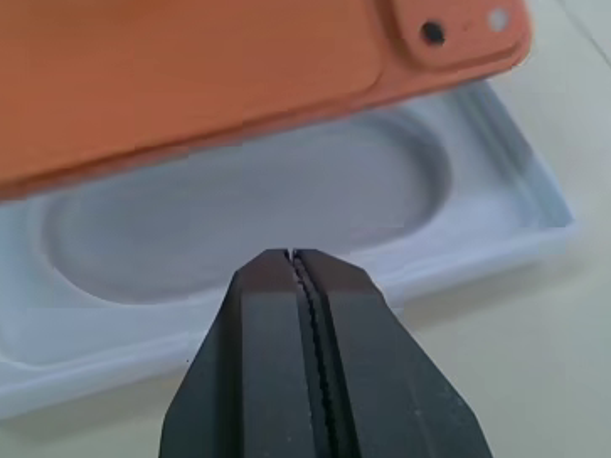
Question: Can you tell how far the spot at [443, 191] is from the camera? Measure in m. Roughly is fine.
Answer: Around 0.23 meters

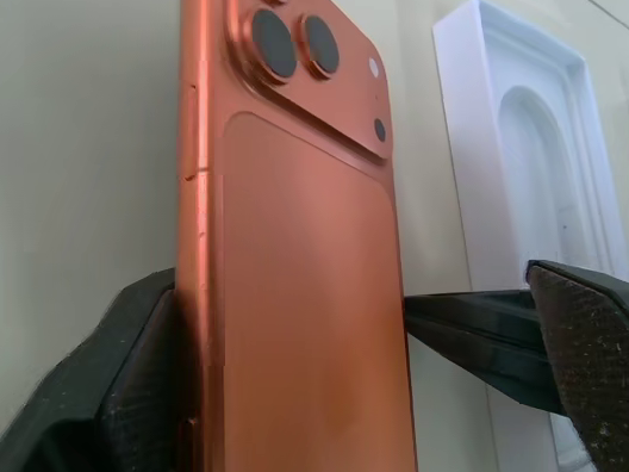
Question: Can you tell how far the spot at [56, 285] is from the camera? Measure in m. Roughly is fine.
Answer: Around 0.09 meters

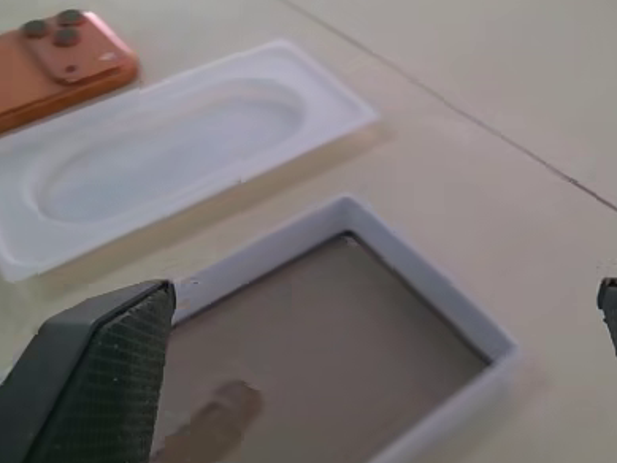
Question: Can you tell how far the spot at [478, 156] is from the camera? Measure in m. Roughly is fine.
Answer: Around 0.29 meters

